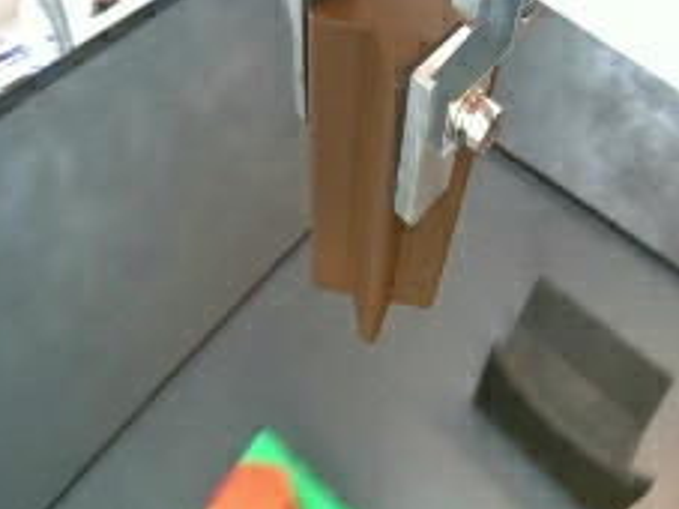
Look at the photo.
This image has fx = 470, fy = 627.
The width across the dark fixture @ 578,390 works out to 14.2 centimeters.
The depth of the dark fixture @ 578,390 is 40.4 centimeters.
